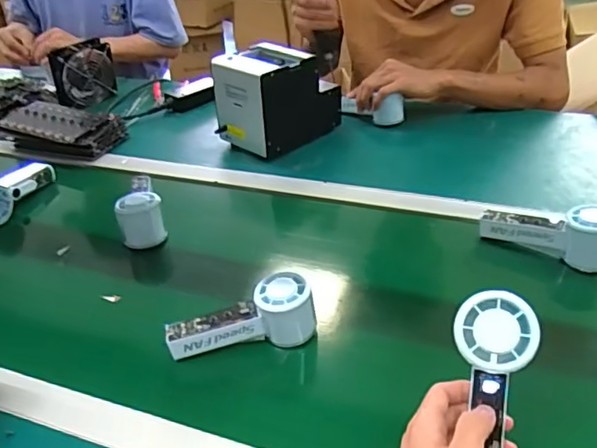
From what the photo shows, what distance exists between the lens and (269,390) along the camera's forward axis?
0.604 metres

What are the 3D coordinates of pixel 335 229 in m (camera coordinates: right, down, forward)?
(0.085, 0.013, 1.275)

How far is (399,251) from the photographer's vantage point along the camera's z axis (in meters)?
1.297

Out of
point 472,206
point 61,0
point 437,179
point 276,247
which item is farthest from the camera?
point 61,0

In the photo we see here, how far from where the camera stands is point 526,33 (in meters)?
1.036

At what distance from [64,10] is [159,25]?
0.225 metres

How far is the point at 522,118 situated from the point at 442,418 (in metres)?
0.734

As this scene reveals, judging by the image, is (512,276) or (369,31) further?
(369,31)

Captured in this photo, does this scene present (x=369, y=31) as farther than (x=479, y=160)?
Yes

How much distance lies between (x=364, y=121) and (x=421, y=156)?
138 millimetres

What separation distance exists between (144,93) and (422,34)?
23.36 inches

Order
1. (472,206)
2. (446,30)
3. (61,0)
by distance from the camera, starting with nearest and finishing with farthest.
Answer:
(472,206) → (446,30) → (61,0)

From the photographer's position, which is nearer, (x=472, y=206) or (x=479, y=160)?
(x=472, y=206)

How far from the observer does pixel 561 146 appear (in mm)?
889

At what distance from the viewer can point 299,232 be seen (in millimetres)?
1013

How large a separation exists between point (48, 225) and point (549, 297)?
746 mm

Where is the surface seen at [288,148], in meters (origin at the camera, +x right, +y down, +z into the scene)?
(-0.016, -0.125, 0.930)

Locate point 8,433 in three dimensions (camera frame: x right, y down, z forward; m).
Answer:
(-0.260, 0.188, 0.502)

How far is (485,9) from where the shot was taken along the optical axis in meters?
1.053

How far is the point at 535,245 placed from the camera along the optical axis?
2.221 feet

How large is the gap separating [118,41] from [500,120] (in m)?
0.909

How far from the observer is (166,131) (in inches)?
42.41

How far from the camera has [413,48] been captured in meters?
1.148
